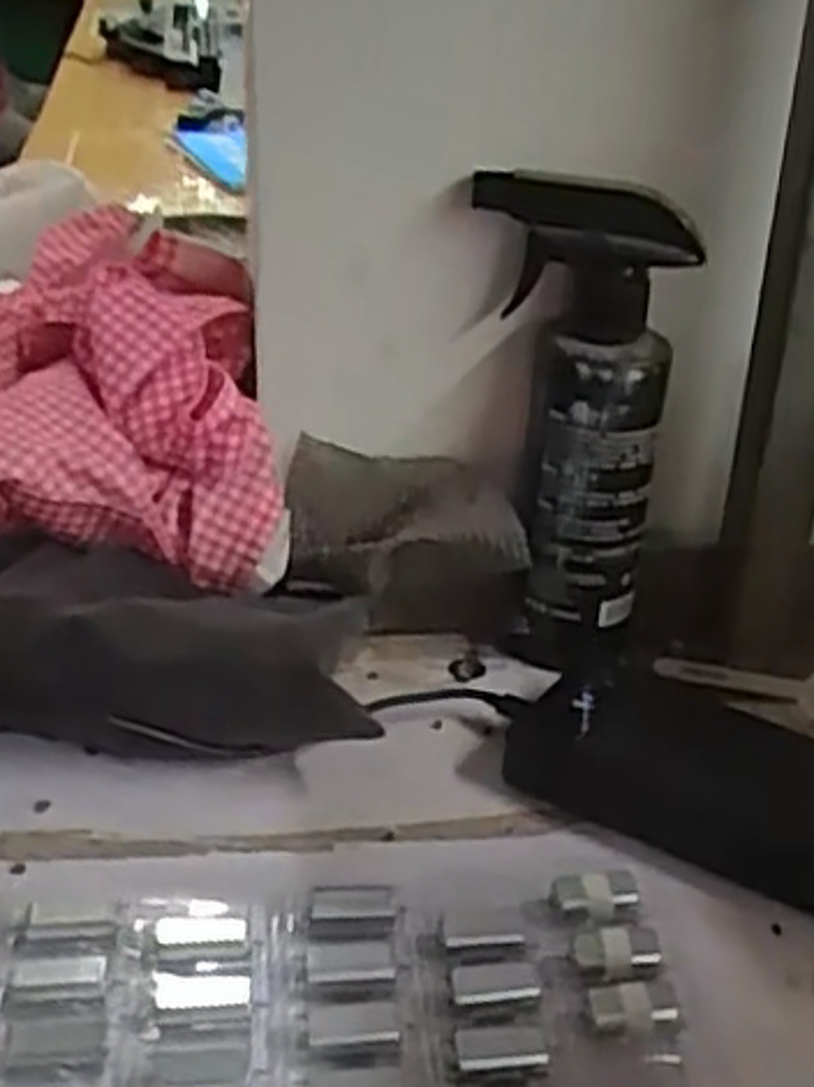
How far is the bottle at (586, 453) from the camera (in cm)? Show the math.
Edges: (579, 177), (616, 651)
Actual size ≈ 20.1 cm
Size in the image = √((616 − 579)² + (651 − 177)²) = 475 px
Focal length ≈ 1330 px
Depth = focal length × actual size ÷ size in the image = 1330 × 20.1 ÷ 475 = 56.3 cm
